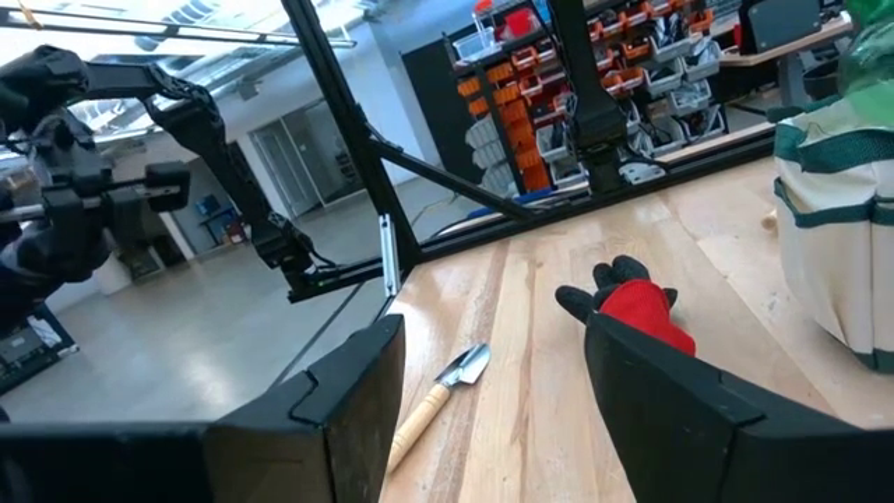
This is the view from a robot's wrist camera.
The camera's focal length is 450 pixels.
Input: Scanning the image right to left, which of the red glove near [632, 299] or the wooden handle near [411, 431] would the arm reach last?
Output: the wooden handle
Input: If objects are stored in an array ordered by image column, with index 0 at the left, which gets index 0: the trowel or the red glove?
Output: the trowel
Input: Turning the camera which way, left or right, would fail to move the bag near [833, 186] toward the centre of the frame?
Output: left
